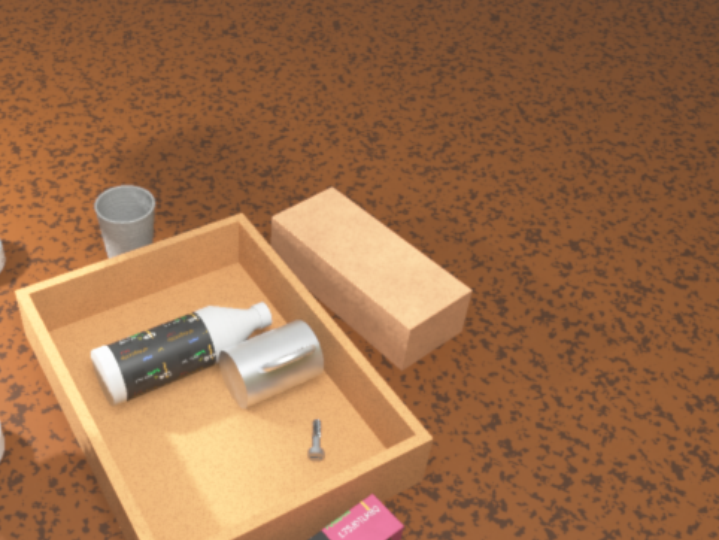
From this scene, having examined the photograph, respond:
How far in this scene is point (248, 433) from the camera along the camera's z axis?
95.0 centimetres

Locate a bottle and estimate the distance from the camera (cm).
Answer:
(172, 349), 94.7 cm

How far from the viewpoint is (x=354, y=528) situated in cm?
83.6

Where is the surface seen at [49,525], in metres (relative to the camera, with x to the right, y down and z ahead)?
(-0.310, 0.257, 0.846)

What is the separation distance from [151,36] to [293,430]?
3.011 feet

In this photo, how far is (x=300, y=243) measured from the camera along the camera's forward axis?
109.0 cm

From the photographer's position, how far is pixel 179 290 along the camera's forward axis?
1099 millimetres

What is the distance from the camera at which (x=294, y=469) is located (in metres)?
0.92

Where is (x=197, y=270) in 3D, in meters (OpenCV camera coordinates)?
(-0.210, 0.001, 1.111)

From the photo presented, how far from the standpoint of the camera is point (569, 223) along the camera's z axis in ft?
4.19

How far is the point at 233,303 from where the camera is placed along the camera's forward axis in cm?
109.1

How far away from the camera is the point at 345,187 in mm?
1291

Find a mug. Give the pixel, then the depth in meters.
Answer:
(270, 363), 0.917 meters
